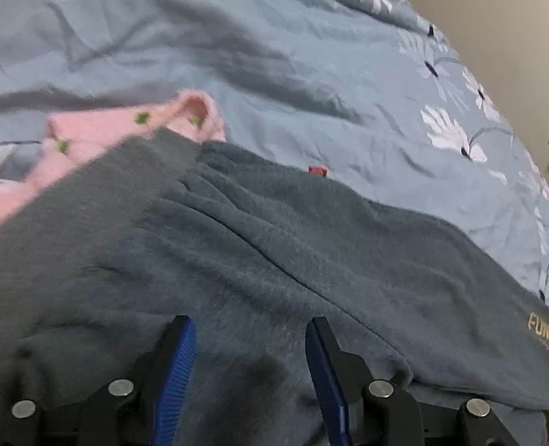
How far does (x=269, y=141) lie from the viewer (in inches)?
13.74

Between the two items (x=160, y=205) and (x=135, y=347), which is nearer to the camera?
(x=135, y=347)

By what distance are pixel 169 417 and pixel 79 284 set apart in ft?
0.23

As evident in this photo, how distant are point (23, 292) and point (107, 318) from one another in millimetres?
36

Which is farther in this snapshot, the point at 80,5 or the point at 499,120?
the point at 499,120

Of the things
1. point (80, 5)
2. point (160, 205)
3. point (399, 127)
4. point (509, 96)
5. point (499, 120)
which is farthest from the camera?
point (509, 96)

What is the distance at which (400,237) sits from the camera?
0.31m

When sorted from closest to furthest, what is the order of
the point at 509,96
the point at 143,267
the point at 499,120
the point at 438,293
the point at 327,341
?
the point at 327,341 → the point at 143,267 → the point at 438,293 → the point at 499,120 → the point at 509,96

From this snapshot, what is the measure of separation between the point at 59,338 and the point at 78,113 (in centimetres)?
20.6

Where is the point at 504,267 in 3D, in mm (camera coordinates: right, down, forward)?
(316, 57, 374)

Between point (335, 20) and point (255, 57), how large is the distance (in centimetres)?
32.9

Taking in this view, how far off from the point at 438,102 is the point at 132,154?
2.131ft

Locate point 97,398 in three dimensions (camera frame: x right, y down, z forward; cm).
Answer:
(-4.2, 4.3, 6.5)

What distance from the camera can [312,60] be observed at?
421 millimetres

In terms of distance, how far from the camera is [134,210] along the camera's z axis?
0.15 m

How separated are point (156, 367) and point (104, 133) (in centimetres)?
21.8

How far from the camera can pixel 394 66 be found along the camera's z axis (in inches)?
23.07

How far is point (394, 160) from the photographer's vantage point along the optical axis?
0.39 meters

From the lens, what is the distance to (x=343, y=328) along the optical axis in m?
0.17

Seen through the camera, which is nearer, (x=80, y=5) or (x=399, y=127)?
(x=80, y=5)

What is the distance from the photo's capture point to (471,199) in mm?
375

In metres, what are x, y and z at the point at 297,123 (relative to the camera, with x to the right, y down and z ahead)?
(0.028, -0.113, 0.368)

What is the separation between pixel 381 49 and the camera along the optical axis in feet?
1.94
